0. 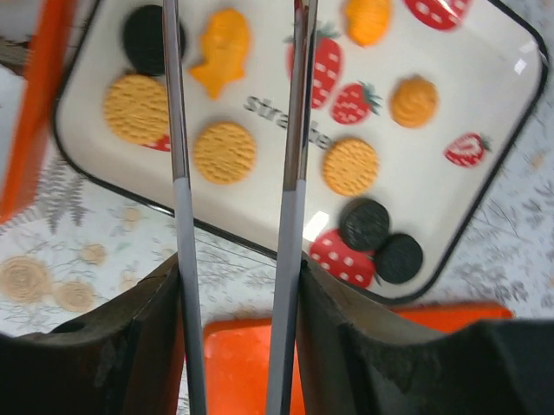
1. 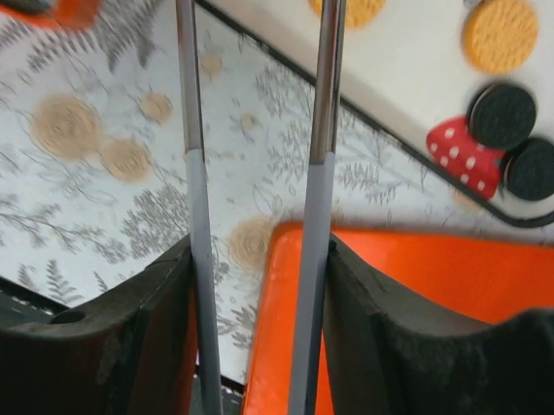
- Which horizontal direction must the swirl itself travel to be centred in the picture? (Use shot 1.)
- right
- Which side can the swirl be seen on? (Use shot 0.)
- right
